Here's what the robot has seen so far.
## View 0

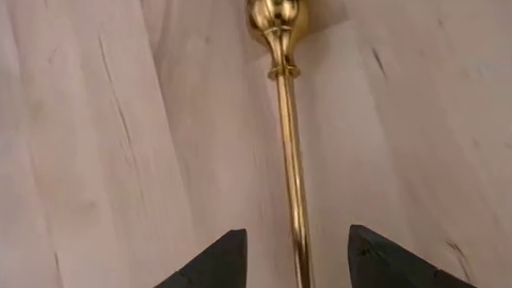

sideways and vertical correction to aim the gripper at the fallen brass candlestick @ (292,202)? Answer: 1 millimeter left; 3 millimeters up
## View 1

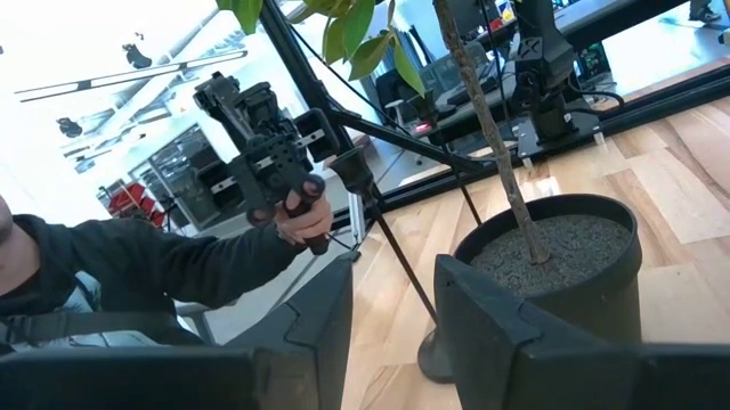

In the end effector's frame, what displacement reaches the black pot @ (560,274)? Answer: 117 millimeters right; 67 millimeters down; 110 millimeters forward
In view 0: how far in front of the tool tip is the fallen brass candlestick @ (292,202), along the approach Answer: 23 millimeters
